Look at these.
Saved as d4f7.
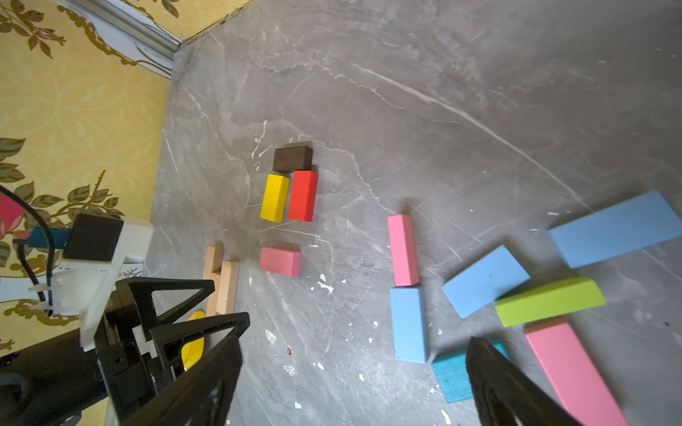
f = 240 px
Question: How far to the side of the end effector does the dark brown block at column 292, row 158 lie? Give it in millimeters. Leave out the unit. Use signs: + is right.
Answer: -77

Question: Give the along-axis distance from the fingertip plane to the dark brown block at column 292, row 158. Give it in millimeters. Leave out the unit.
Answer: 254

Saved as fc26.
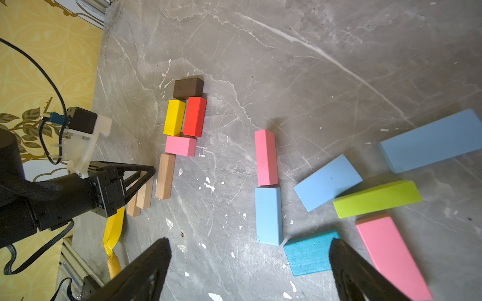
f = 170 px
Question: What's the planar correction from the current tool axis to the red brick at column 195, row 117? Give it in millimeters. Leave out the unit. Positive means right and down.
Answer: (-85, -10)

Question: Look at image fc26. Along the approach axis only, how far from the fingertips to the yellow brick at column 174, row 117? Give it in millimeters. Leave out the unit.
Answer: 231

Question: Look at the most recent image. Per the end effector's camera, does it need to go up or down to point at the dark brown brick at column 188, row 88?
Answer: up

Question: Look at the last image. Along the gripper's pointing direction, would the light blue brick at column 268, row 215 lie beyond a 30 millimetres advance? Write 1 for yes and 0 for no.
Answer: 1

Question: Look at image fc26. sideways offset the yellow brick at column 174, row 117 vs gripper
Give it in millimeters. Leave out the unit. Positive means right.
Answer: -129

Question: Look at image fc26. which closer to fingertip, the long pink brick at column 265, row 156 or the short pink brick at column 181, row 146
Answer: long pink brick

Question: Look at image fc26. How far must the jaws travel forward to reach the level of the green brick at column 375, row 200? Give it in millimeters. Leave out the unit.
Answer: 48

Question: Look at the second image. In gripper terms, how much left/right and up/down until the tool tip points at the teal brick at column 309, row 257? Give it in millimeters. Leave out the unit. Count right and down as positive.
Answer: (64, 80)

